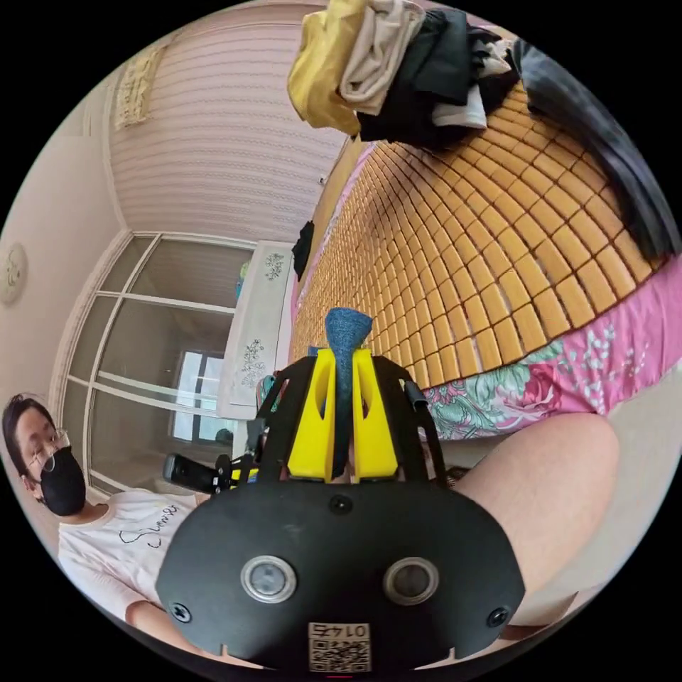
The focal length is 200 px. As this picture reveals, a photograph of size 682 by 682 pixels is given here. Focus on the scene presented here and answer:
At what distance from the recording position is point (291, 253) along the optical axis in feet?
6.53

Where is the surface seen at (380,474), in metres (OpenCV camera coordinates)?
(0.012, 0.041, 0.057)

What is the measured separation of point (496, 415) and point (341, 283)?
0.57m

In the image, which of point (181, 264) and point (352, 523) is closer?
point (352, 523)

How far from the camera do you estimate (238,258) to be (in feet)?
6.46

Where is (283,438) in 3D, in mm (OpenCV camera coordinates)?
(-22, 34, 67)

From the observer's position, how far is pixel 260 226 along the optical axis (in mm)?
1808

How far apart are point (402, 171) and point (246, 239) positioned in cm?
217.8

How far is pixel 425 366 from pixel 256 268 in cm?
204.7

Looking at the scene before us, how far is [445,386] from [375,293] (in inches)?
9.41

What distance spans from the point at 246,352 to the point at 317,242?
40.64 inches

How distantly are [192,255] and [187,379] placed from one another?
1.40 m

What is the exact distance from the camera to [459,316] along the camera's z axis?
19.5cm

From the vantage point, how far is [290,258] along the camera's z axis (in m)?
1.97

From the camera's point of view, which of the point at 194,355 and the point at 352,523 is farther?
the point at 194,355

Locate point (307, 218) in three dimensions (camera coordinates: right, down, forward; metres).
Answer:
(-0.364, -1.333, 1.802)

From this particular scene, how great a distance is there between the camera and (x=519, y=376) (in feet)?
0.42

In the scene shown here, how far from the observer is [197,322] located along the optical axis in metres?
1.64

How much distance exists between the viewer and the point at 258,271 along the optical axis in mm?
1821

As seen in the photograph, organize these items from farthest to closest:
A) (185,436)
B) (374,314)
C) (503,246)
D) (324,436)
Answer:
(185,436)
(374,314)
(503,246)
(324,436)

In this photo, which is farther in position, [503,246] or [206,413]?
[206,413]

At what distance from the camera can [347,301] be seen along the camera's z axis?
0.55 m

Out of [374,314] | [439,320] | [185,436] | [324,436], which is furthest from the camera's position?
[185,436]
